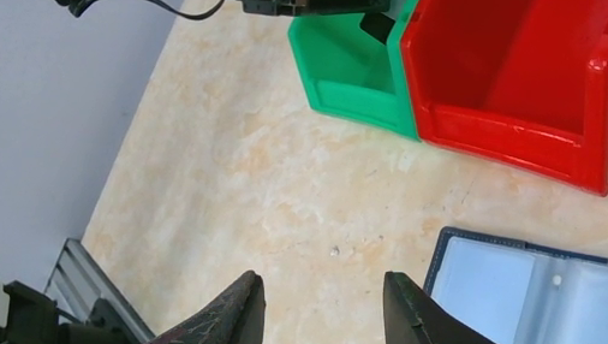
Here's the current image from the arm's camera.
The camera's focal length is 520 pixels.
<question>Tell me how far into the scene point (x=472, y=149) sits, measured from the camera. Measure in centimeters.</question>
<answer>29.3</answer>
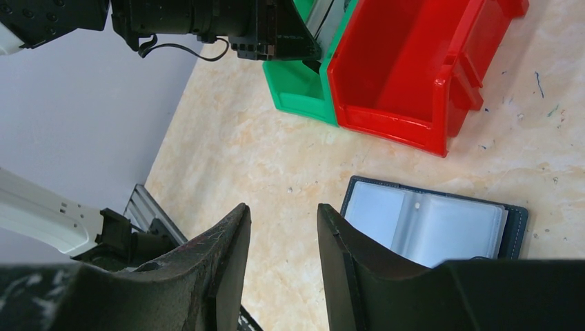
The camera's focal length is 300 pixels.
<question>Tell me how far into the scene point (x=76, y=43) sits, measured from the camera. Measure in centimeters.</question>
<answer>65.1</answer>
